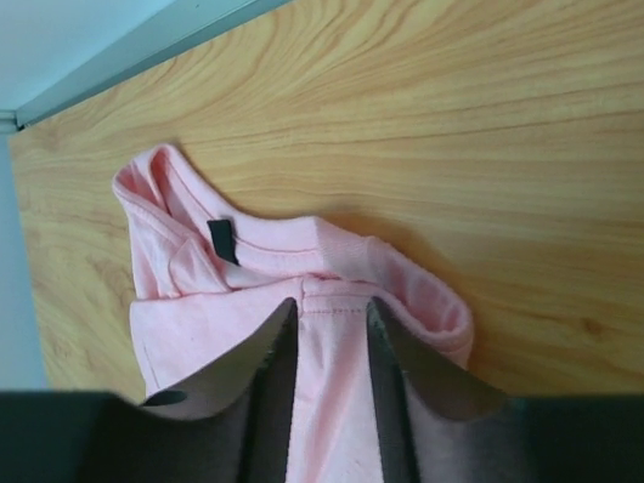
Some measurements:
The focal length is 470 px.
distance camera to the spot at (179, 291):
0.240 meters.
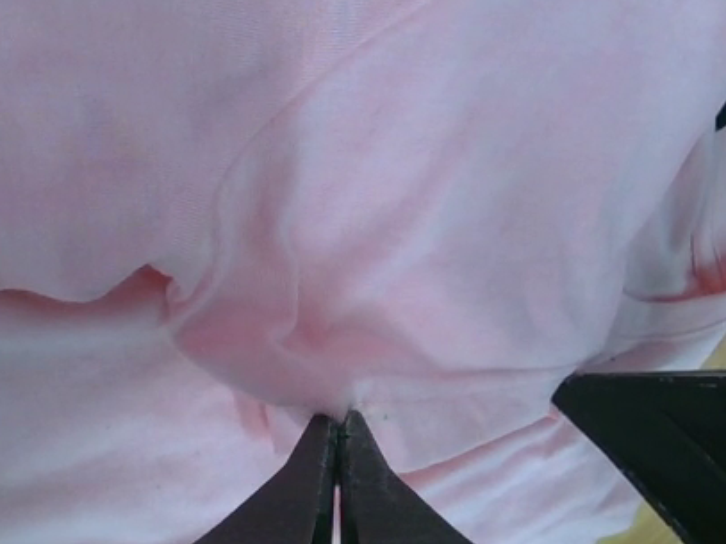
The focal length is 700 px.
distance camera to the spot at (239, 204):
0.146 meters.
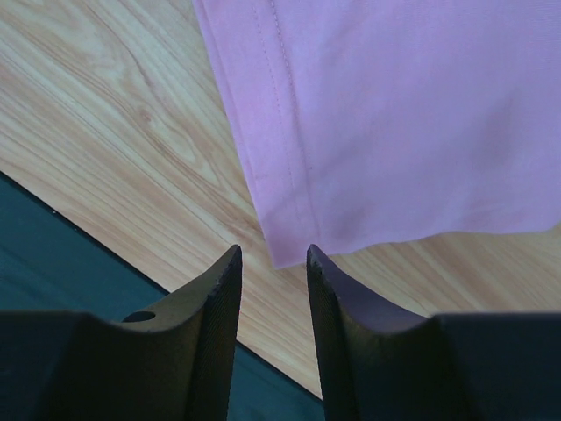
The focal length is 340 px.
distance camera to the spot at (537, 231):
0.153 meters.
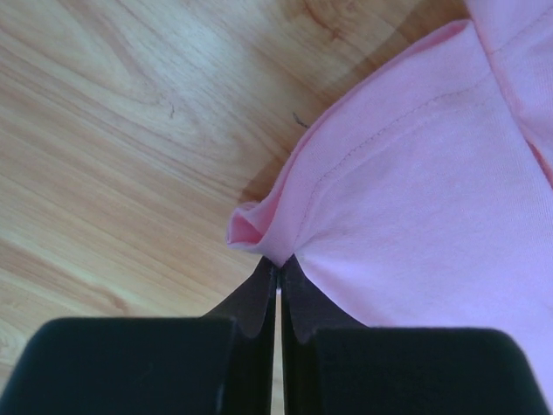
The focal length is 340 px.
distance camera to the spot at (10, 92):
0.119 meters.
